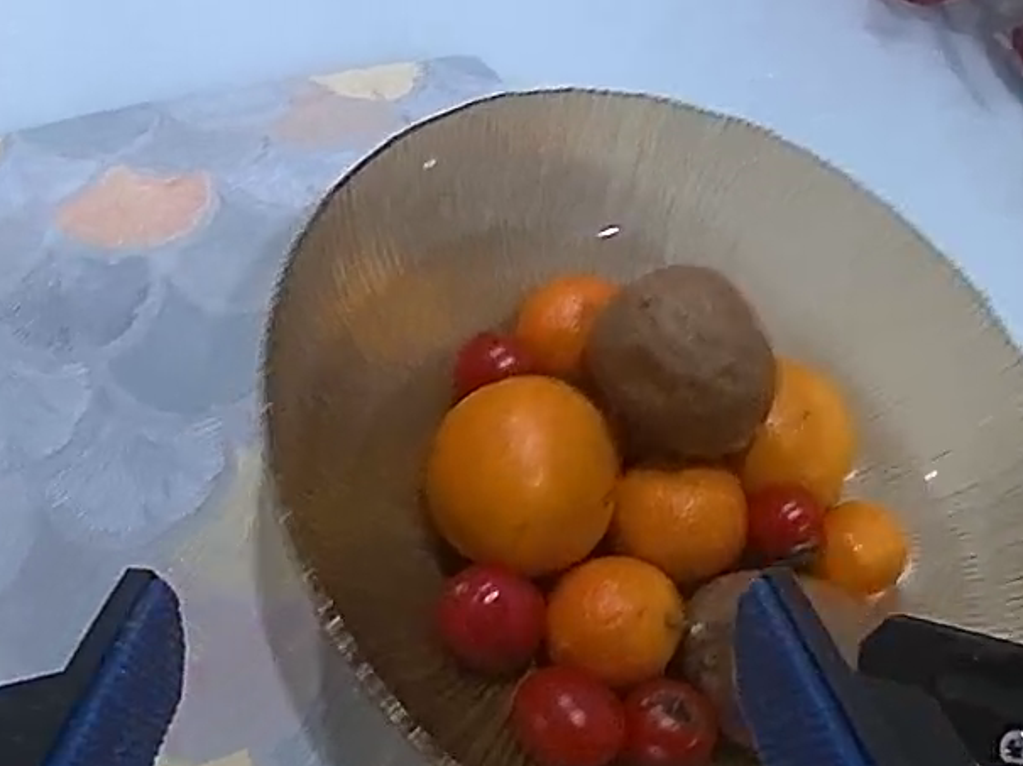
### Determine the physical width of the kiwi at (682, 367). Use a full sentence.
Width-wise, the kiwi at (682, 367) comes in at 0.052m.

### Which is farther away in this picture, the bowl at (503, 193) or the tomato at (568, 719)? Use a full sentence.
Out of the bowl at (503, 193) and the tomato at (568, 719), the one further from the camera is the bowl.

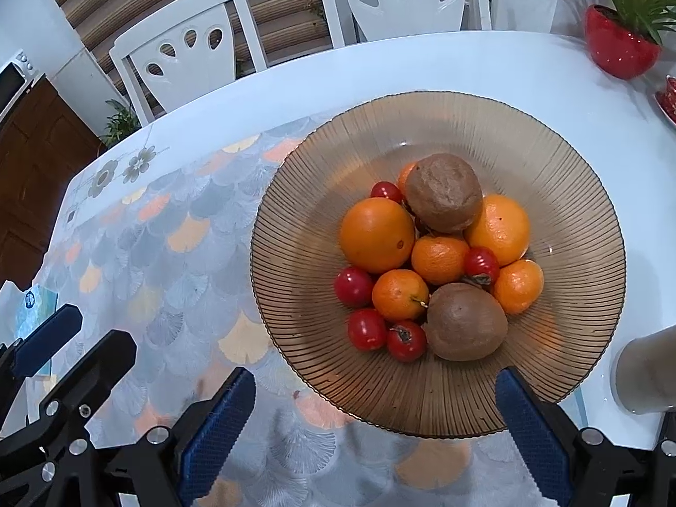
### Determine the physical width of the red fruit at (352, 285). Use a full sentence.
Width-wise, the red fruit at (352, 285) comes in at 0.029m.

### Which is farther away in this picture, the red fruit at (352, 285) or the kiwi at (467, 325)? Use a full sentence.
Out of the red fruit at (352, 285) and the kiwi at (467, 325), the one further from the camera is the red fruit.

